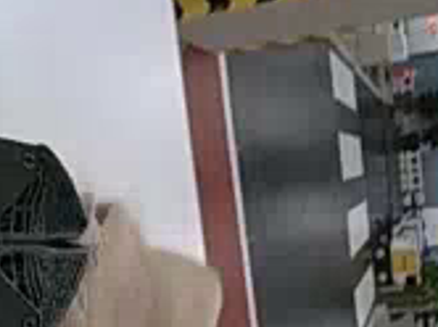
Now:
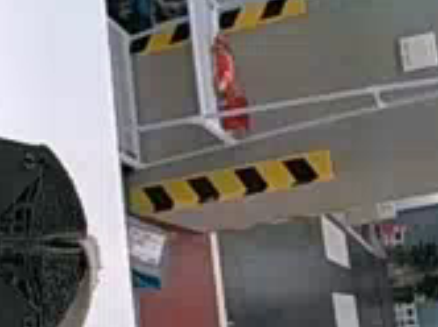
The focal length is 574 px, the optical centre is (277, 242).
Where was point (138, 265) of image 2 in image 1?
hidden
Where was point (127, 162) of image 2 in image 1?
out of view
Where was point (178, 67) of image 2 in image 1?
out of view
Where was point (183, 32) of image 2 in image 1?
out of view
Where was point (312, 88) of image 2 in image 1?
out of view
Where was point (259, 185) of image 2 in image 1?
out of view
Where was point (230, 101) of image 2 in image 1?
out of view
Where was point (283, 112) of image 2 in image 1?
out of view
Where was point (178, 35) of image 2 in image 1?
out of view
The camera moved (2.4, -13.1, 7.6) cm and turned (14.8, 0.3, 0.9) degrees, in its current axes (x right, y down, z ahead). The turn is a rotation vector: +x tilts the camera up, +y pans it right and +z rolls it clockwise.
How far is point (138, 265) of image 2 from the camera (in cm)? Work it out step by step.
Same point in image 1: hidden, so can't triangulate
Depth by eye ~ 202.5 cm
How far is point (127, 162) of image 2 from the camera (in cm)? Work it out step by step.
Same point in image 1: out of view, so can't triangulate
Depth by eye ~ 210.4 cm
